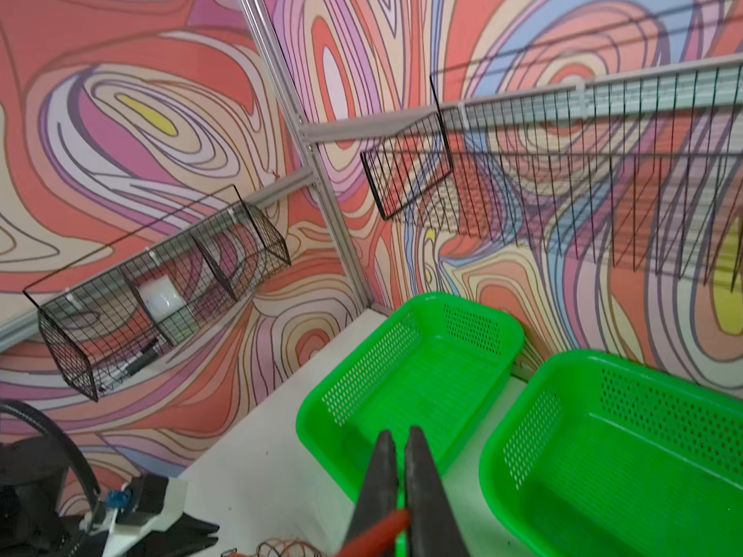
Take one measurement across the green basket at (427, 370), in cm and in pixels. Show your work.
Real span: about 37.5 cm
Edge pixels: (331, 476), (503, 312)
Span in pixels = sqrt((503 - 331)^2 + (476 - 312)^2) = 238 px
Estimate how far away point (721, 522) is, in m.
0.398
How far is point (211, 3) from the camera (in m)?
0.676
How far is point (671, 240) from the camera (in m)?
0.404
